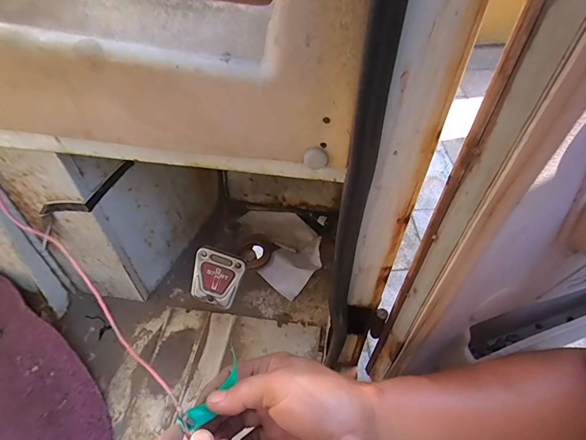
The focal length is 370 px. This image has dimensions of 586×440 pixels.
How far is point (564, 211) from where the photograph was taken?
24.4cm

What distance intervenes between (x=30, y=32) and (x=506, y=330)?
62.7 centimetres

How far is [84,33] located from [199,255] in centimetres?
30.9

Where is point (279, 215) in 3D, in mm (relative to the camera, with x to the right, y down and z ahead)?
(-24, -8, 737)

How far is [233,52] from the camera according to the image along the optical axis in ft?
0.82

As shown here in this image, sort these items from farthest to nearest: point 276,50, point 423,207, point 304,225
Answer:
1. point 423,207
2. point 304,225
3. point 276,50

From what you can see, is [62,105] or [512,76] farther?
[62,105]

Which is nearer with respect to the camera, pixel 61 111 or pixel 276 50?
pixel 276 50

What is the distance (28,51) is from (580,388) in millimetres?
492

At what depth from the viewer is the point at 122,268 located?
0.55 metres

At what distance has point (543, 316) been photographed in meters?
0.54

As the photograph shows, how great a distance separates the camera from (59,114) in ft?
0.98

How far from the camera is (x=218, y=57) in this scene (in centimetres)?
25.1

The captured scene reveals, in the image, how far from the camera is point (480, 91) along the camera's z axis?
167.3cm

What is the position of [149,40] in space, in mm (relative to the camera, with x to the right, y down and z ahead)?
(-94, -119, 254)

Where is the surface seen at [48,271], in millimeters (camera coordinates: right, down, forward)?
(-357, 75, 576)

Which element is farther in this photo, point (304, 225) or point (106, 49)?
point (304, 225)

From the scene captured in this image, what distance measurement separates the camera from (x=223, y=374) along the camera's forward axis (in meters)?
0.33

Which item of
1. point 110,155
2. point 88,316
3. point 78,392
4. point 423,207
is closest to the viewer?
point 110,155

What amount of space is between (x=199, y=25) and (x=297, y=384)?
26.1 centimetres

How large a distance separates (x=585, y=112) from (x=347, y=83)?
13.2 centimetres

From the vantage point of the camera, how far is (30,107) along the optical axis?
0.975 feet

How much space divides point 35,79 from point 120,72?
0.07 meters
